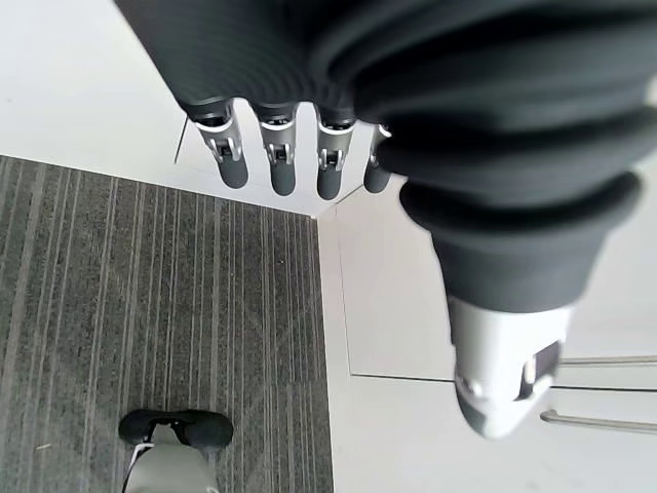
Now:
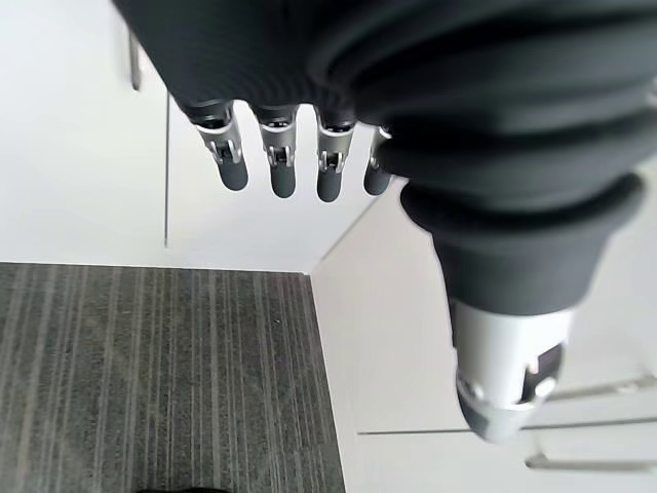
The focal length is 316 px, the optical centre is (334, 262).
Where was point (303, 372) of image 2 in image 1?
[301, 313]
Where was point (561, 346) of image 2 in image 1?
on the gripper
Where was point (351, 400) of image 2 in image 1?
[347, 345]
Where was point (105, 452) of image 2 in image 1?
[101, 370]
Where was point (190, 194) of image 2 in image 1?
hidden
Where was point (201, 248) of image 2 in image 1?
[211, 170]
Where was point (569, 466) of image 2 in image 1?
[579, 424]
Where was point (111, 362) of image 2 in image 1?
[107, 279]
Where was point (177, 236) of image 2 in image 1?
[187, 153]
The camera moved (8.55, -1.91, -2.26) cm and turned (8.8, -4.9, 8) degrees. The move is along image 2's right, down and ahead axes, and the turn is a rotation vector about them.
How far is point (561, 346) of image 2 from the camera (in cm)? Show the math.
In image 1: it moves with the camera, so can't triangulate
Depth ≈ 6.0 cm
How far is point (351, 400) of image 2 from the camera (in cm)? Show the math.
In image 1: (347, 345)
Lens distortion: small
Corrected for the turn = (347, 345) rotated by (-8.8, 4.9, -8) degrees = (391, 396)
Parallax in x = 391 - 351 = 40 px
Pixels from centre = 391 - 334 = 57 px
Depth = (focal length · move right - pixels from centre · move ahead) / parallax = (316 · 8.55 - 57 · (-2.26)) / 40 = (2701.8 - (-128.82)) / 40 = 2830.62 / 40 = 70.8 cm
